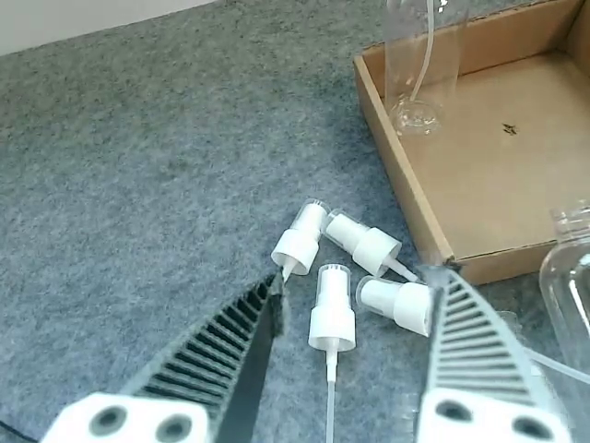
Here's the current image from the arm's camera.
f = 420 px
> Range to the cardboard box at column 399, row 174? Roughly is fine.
222mm
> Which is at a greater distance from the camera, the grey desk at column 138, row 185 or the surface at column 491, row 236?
The grey desk at column 138, row 185
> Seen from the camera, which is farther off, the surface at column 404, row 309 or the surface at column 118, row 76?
The surface at column 118, row 76
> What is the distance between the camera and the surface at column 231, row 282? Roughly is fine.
242mm
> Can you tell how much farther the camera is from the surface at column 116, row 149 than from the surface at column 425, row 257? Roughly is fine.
106mm
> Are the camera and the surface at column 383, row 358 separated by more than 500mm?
No
